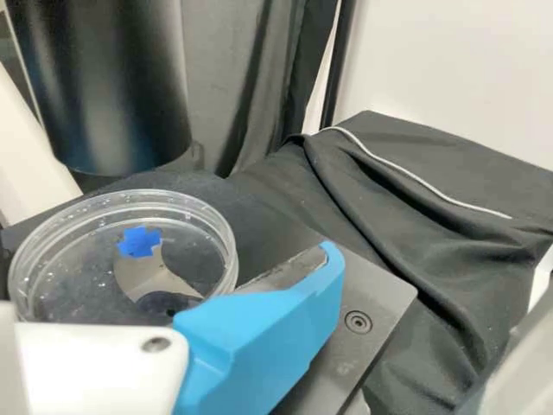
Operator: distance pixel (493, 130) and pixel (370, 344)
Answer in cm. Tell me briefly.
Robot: About 58.7 centimetres, straight-line.
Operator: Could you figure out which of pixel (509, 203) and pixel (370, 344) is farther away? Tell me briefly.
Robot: Farther: pixel (509, 203)
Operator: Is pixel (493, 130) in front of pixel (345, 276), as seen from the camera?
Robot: No
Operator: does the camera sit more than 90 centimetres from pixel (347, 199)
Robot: No
